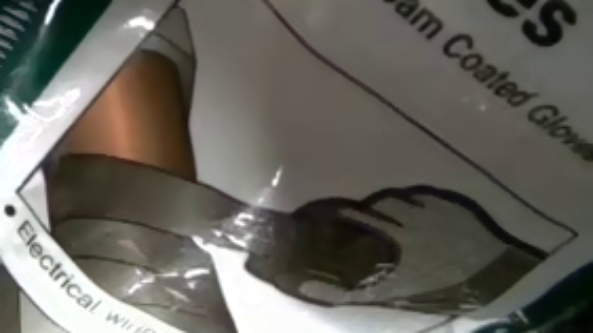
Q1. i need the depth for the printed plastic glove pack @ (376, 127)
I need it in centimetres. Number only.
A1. 7.8

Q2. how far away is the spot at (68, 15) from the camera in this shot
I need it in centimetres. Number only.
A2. 6.9

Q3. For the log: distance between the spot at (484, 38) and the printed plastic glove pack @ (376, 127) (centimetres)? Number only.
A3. 1.5

